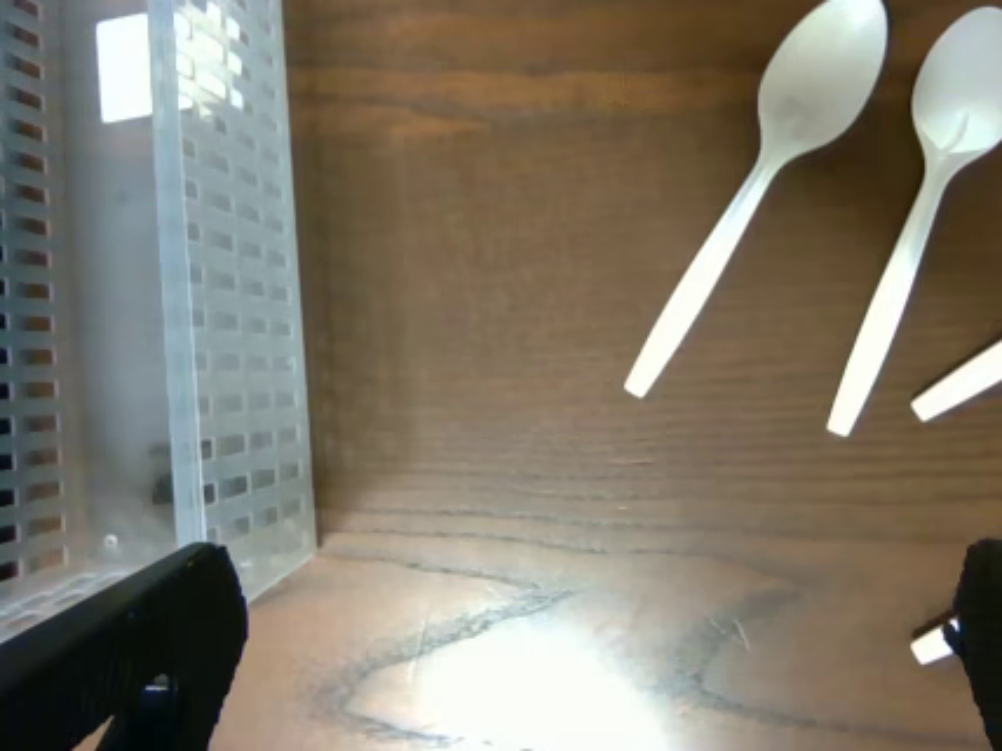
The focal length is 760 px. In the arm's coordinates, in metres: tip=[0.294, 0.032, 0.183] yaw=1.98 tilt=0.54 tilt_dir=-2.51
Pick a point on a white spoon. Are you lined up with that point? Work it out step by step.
White spoon: at (829, 57)
Spot straight below the gripper: (653, 465)
Error right in the image ≈ 0.064 m
Error up in the image ≈ 0.149 m
Image right, in the arm's axes = (cos(yaw), sin(yaw)) = (cos(1.98), sin(1.98)) = (-0.398, 0.917)
Image up, in the arm's axes = (-sin(yaw), cos(yaw)) = (-0.917, -0.398)
Move = error right · image right + error up · image up = 0.064 · (-0.398, 0.917) + 0.149 · (-0.917, -0.398) = (-0.162, -0.001) m
Goal = tip + move = (0.294, 0.032) + (-0.162, -0.001) = (0.132, 0.031) m
Length of the move = √((-0.162)² + (-0.001)²) = 0.162 m
Lined up (within 0.02 m)? 0.162 ≥ 0.02, so no
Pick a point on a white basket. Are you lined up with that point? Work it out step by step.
White basket: at (78, 425)
Spot straight below the gripper: (653, 465)
Error right in the image ≈ -0.235 m
Error up in the image ≈ 0.013 m
Image right, in the arm's axes = (cos(yaw), sin(yaw)) = (cos(1.98), sin(1.98)) = (-0.398, 0.917)
Image up, in the arm's axes = (-sin(yaw), cos(yaw)) = (-0.917, -0.398)
Move = error right · image right + error up · image up = -0.235 · (-0.398, 0.917) + 0.013 · (-0.917, -0.398) = (0.082, -0.221) m
Goal = tip + move = (0.294, 0.032) + (0.082, -0.221) = (0.376, -0.189) m
Length of the move = √(0.082² + (-0.221)²) = 0.236 m
Lined up (within 0.02 m)? 0.236 ≥ 0.02, so no
